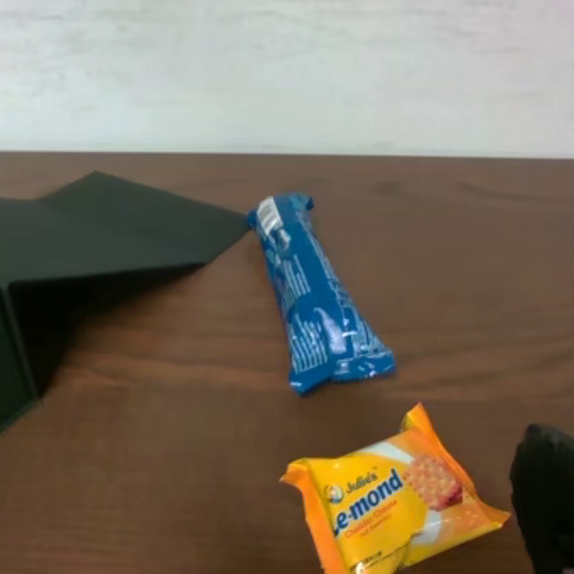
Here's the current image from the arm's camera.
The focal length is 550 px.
**Question:** How far should the end effector advance along its axis to be level with the yellow snack pack?
(a) 9.7 centimetres
(b) 4.8 centimetres
**Answer:** a

**Question:** Give me the in-plane correction for aiming the gripper at the yellow snack pack.
(a) left: 6.4 centimetres, then down: 11.7 centimetres
(b) right: 6.4 centimetres, then down: 11.7 centimetres
(c) left: 6.4 centimetres, then up: 11.7 centimetres
(d) right: 6.4 centimetres, then up: 11.7 centimetres
**Answer:** b

**Question:** Distance the end effector must still advance to draw even with the packet near (340, 353)?
(a) 18.1 centimetres
(b) 32.6 centimetres
**Answer:** a

**Question:** To get my fingers lined up with the packet near (340, 353), which way and how far do I move sideways?
(a) left: 5.2 centimetres
(b) right: 5.2 centimetres
**Answer:** b

